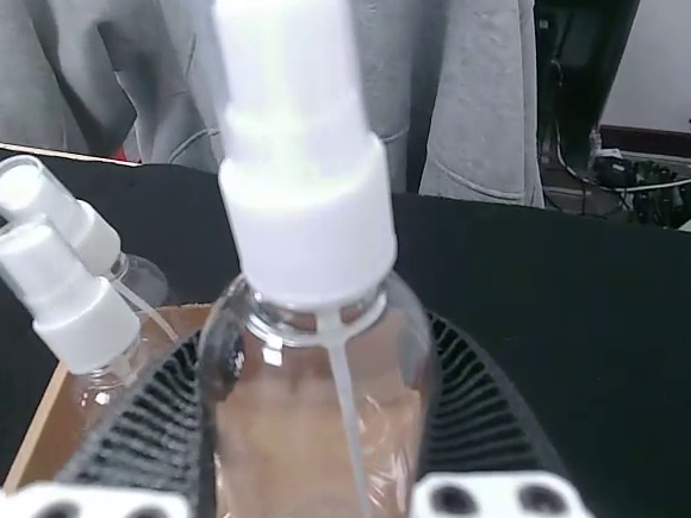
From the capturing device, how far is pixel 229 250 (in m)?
0.34

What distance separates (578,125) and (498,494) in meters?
1.00

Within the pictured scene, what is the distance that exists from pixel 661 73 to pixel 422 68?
2.469ft

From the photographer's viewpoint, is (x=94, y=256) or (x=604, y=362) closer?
(x=94, y=256)

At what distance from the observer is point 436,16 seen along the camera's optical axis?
0.38 meters

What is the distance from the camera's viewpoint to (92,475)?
0.08m

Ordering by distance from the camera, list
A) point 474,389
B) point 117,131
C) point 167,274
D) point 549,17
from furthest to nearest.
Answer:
point 549,17 > point 117,131 > point 167,274 > point 474,389

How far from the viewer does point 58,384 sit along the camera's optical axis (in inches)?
8.44

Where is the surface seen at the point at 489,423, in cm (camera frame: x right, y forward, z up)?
(2.4, 9.1, -2.7)

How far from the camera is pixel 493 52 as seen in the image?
375 mm

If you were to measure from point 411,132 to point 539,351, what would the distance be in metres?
0.23

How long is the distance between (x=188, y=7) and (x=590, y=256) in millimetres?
337

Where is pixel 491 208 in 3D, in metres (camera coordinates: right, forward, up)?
(0.092, 0.345, 0.032)

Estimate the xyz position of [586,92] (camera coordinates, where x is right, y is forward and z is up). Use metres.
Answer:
(0.406, 0.919, 0.281)

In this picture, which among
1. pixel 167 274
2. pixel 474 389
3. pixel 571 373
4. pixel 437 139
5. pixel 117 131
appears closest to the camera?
pixel 474 389

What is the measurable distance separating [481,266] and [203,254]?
0.17m

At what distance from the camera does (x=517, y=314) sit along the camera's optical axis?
0.29 metres

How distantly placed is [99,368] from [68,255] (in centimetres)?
3.5

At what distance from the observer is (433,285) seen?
30.6 centimetres

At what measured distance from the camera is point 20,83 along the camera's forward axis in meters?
0.45

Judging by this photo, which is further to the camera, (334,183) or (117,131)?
(117,131)

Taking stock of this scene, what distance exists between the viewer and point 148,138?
0.51m

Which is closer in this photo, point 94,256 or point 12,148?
point 94,256
